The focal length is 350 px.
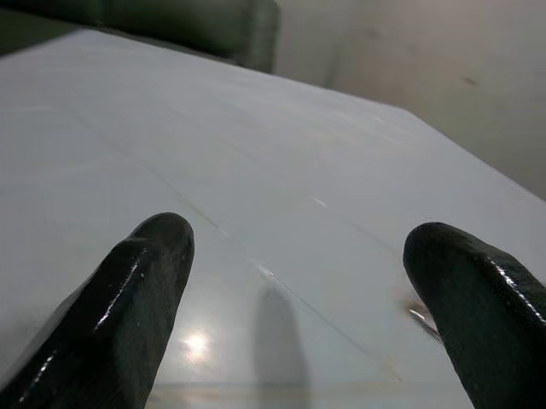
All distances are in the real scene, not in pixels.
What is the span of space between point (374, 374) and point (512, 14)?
106.7cm

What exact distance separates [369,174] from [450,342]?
32.9 centimetres

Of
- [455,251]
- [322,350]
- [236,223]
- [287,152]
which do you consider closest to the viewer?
[455,251]

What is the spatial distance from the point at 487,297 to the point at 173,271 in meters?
0.070

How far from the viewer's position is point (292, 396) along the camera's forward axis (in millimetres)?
133

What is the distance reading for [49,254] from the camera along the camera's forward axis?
162mm

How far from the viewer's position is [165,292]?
0.261 feet

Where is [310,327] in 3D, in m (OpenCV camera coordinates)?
(0.016, 0.061, 0.170)

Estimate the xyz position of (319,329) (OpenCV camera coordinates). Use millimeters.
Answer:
(21, 62, 171)

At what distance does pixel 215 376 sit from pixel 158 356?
0.061m

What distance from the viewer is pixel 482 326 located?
0.069 meters

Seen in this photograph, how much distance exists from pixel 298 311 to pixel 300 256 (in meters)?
0.048

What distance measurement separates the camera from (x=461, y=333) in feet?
0.249

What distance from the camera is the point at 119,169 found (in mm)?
249

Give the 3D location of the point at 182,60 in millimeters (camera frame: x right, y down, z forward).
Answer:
(-182, -274, 658)

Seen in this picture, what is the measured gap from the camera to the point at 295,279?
0.199m

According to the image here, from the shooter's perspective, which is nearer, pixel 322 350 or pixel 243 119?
pixel 322 350

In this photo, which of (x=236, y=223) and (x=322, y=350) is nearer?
(x=322, y=350)

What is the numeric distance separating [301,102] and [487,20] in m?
0.666

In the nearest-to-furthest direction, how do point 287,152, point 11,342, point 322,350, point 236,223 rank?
point 11,342 < point 322,350 < point 236,223 < point 287,152

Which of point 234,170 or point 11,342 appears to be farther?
point 234,170

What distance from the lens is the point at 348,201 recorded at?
1.031ft

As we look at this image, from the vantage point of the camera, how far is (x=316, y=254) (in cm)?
22.8
